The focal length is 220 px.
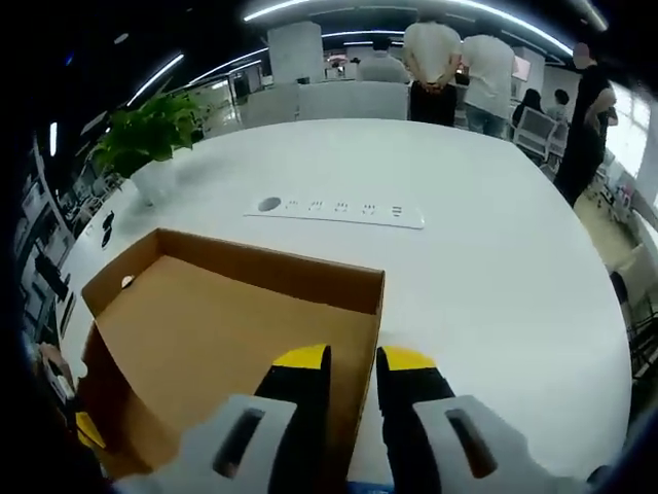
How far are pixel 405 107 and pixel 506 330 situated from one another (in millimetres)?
831

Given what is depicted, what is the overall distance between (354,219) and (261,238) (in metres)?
0.137

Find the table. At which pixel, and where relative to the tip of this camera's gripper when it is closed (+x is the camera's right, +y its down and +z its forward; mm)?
(494, 268), offset (180, -33, 105)

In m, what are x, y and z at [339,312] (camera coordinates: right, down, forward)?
(-0.005, 0.050, 0.171)

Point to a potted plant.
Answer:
[144, 139]

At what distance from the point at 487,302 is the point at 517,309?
0.148ft

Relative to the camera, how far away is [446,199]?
0.334 m

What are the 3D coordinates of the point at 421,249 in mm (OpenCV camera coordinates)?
(95, -1, 262)

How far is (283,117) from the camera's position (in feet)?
3.915

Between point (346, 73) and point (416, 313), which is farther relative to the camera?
point (346, 73)

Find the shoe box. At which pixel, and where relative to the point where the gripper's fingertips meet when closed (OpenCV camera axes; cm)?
(206, 329), offset (-13.2, 1.3, 2.2)

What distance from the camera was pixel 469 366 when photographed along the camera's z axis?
159mm

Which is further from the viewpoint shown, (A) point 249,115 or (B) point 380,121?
(A) point 249,115

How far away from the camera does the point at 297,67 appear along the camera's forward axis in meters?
3.463

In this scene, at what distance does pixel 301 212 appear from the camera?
1.083 feet

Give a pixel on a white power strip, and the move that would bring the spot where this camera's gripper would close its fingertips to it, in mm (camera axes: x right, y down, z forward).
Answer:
(334, 211), offset (-28, -114, 197)

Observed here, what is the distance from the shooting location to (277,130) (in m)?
0.710

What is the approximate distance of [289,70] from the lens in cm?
348.5

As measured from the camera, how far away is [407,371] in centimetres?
8.2

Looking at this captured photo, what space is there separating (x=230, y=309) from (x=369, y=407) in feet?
0.483

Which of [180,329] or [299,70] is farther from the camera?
[299,70]
